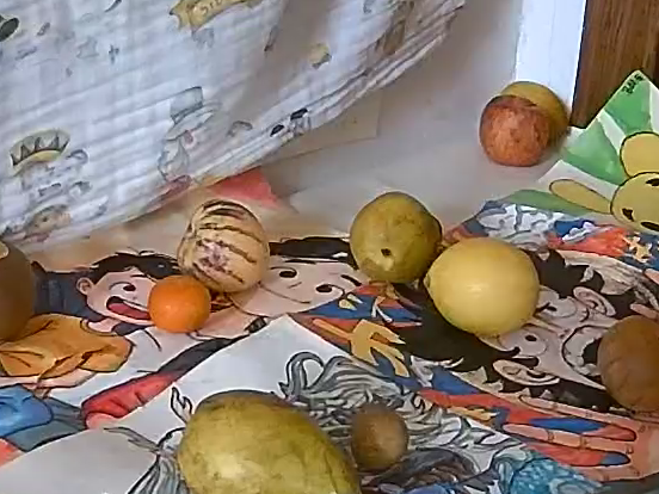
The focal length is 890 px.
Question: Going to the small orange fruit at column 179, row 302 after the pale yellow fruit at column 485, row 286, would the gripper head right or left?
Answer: left

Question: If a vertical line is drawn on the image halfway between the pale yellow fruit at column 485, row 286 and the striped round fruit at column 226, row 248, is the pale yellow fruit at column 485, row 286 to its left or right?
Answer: right

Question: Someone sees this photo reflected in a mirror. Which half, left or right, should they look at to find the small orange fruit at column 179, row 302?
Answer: right

